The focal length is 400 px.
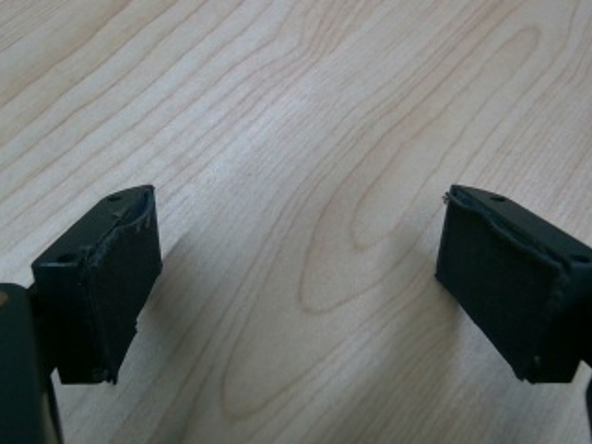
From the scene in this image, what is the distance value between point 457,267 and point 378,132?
0.05 metres

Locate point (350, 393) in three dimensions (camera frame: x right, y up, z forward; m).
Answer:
(0.012, -0.039, 0.093)

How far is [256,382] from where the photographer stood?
0.09 metres

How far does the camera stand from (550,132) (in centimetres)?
12.5

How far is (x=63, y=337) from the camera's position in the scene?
0.208 feet

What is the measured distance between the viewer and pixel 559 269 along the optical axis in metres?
0.07

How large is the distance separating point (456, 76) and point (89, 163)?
116mm

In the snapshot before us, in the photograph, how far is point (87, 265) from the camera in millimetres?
61

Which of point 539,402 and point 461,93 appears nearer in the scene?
point 539,402

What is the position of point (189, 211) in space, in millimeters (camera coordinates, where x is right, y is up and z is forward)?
(-29, 3, 108)

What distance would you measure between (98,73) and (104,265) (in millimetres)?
88

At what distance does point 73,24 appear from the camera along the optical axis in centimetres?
13.3

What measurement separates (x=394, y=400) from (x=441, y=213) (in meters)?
0.05

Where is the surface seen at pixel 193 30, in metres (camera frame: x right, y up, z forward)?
(-0.035, 0.066, 0.134)

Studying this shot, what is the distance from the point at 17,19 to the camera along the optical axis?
0.436 feet

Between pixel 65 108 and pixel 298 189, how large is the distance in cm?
7.7

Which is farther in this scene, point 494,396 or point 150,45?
point 150,45

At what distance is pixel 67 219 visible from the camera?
105mm

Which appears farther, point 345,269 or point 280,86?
point 280,86

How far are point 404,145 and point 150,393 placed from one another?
0.10 metres

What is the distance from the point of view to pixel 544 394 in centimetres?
9.5
